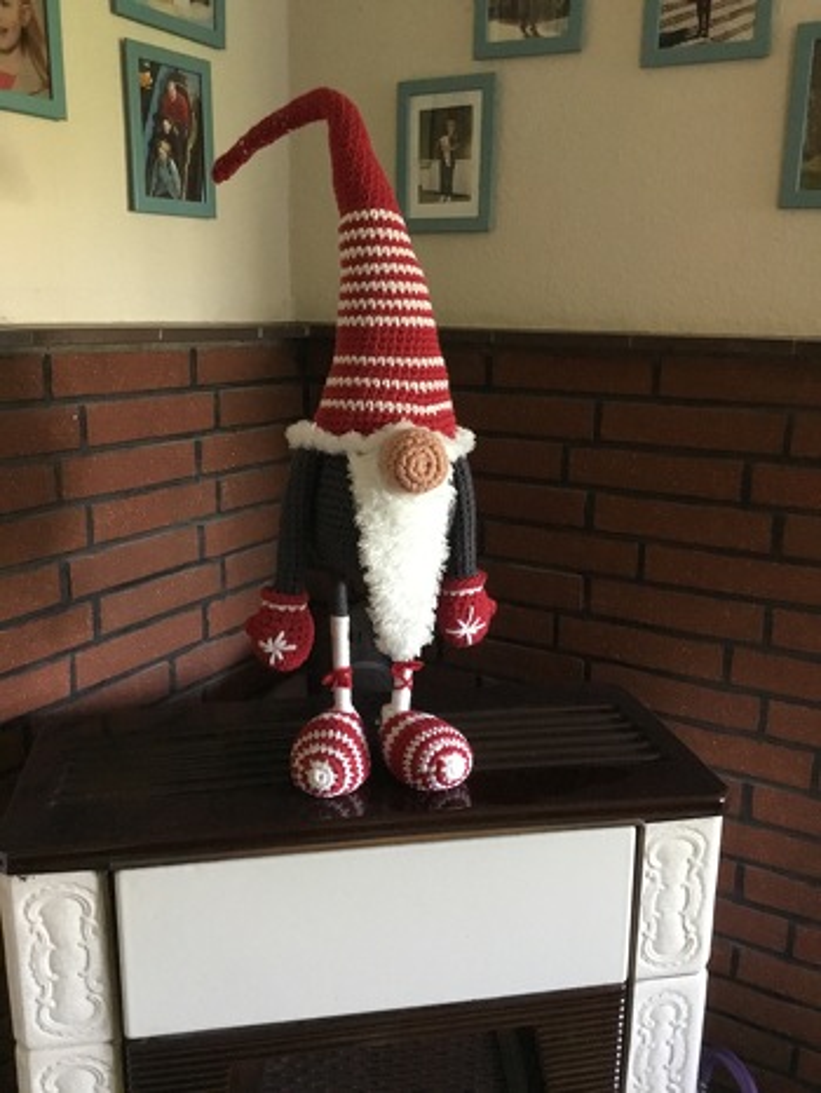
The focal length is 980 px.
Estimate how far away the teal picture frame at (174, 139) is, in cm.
141.8
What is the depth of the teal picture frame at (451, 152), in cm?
150.3
